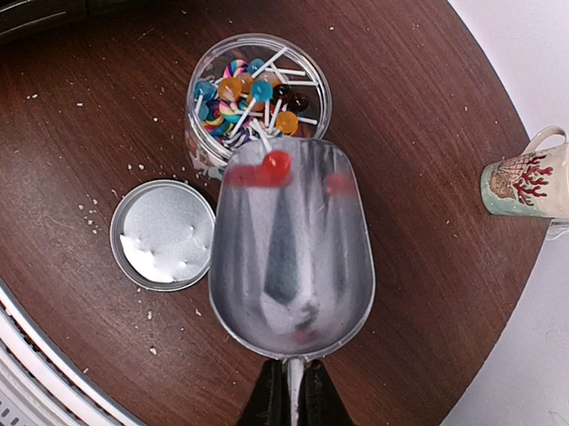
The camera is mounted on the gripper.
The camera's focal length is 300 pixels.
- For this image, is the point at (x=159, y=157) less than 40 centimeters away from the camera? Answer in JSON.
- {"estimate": true}
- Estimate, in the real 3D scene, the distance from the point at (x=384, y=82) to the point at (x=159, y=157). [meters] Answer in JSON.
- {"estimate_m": 0.253}
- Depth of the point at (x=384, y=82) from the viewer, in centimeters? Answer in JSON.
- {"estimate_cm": 31.2}
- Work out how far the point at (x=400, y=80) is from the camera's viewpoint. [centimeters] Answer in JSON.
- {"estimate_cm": 32.1}
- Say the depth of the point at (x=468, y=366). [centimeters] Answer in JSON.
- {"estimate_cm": 35.3}
